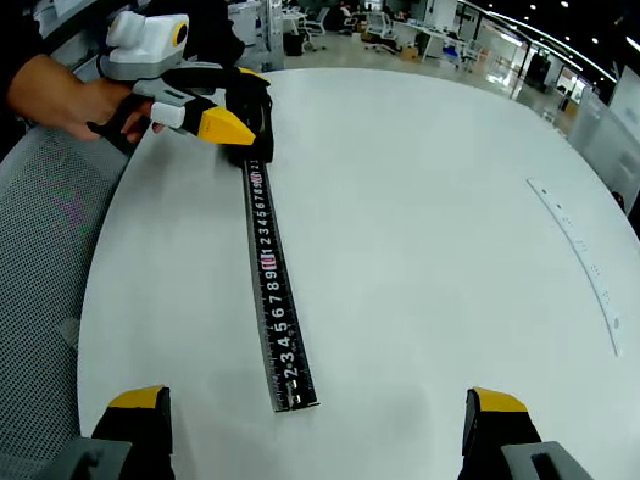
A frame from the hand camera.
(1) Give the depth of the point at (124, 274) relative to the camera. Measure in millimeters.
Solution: 179
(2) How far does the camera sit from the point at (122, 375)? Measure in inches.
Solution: 5.1
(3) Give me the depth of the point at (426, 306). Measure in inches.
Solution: 6.8
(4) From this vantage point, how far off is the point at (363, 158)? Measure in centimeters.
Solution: 26.5
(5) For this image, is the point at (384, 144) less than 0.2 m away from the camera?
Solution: No
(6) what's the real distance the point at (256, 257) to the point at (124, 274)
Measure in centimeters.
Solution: 12.7
